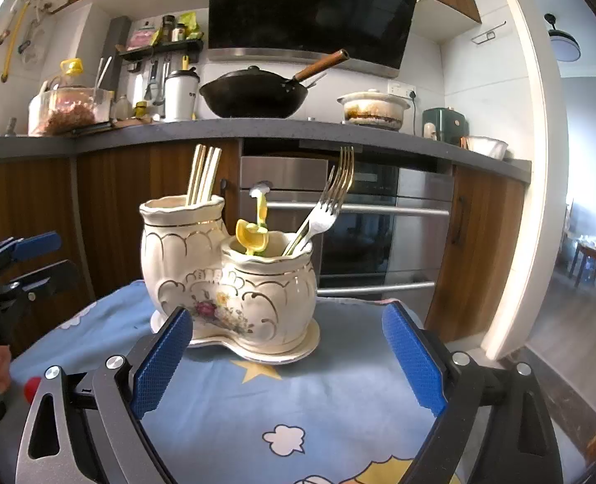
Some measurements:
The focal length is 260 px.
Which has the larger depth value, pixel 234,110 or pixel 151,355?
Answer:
pixel 234,110
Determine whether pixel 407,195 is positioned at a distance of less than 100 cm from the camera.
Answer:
yes
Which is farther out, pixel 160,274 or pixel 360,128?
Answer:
pixel 360,128
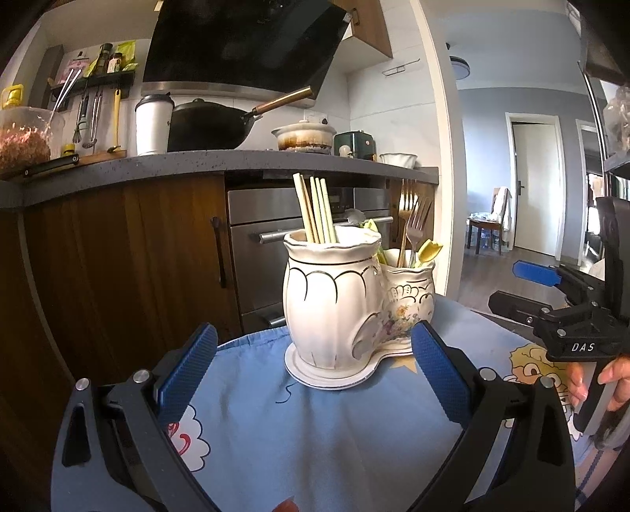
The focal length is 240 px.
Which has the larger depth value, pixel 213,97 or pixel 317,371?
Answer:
pixel 213,97
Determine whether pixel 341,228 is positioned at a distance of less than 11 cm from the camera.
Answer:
no
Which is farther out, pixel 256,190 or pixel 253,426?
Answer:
pixel 256,190
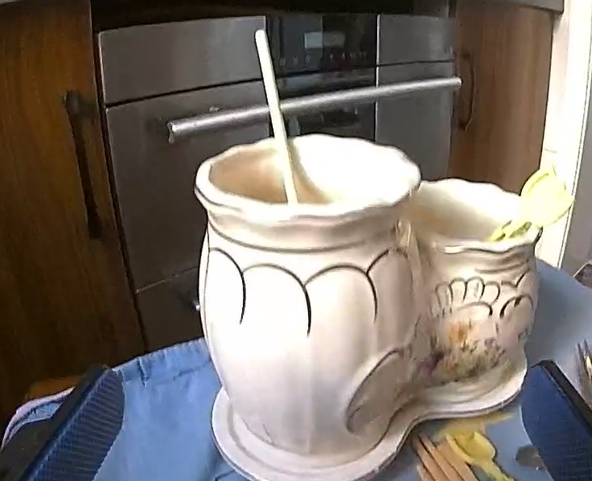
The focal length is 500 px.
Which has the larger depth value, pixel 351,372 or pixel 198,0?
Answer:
pixel 198,0
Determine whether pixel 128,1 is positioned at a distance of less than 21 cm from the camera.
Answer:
no
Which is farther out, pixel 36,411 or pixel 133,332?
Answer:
pixel 133,332
